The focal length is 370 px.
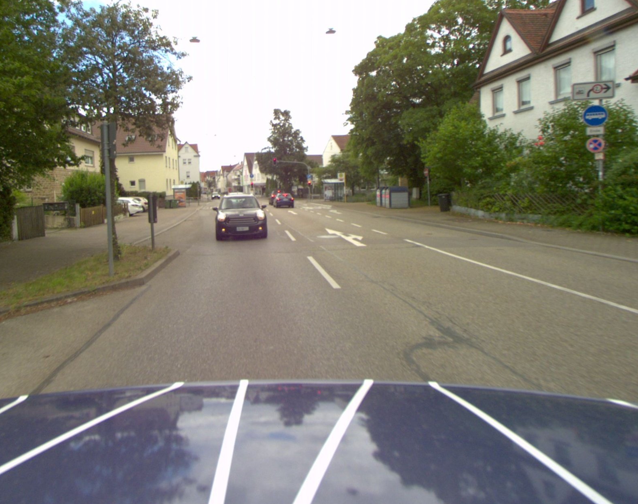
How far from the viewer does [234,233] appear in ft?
38.2

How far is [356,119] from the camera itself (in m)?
34.6

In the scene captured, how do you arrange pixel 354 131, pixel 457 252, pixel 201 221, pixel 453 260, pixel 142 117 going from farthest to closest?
pixel 354 131, pixel 201 221, pixel 457 252, pixel 453 260, pixel 142 117

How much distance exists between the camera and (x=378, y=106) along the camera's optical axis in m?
27.2

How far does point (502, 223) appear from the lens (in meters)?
16.3

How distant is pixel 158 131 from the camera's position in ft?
25.0

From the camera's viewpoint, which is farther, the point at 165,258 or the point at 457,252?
the point at 457,252

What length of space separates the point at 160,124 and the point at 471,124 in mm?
15047

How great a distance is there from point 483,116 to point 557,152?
5715 mm

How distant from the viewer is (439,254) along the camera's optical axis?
10.9 m

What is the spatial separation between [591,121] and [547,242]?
3.54 meters

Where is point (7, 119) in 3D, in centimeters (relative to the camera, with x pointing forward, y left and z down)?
(541, 563, -233)

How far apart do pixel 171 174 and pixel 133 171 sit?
17.7ft

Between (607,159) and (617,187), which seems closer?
(617,187)

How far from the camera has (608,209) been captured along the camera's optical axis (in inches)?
458

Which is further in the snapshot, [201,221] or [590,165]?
[201,221]

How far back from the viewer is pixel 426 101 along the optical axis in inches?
1135

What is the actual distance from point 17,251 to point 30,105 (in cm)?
690

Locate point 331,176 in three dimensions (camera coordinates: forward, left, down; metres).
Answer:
(47.94, -1.17, -9.86)

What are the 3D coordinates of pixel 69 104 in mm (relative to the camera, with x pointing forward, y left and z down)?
(5588, 4492, -2602)

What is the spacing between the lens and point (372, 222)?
2045 cm

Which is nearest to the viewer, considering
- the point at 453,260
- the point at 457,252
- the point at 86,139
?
the point at 453,260

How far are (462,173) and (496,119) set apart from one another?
3915mm
